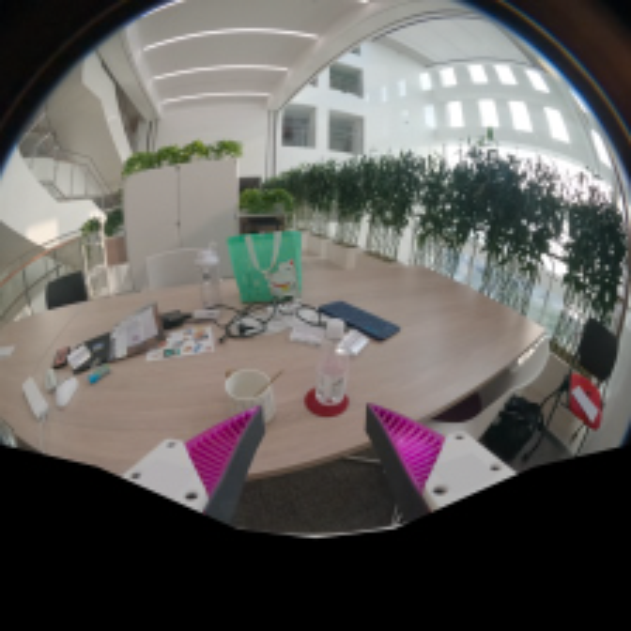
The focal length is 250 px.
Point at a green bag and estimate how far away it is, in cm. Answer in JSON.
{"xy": [269, 266], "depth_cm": 85.8}
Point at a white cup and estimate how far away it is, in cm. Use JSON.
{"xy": [240, 387], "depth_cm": 44.0}
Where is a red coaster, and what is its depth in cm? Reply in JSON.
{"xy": [311, 404], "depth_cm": 46.7}
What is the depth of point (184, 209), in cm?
249.0
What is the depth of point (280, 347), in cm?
65.2
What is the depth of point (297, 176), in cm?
445.0
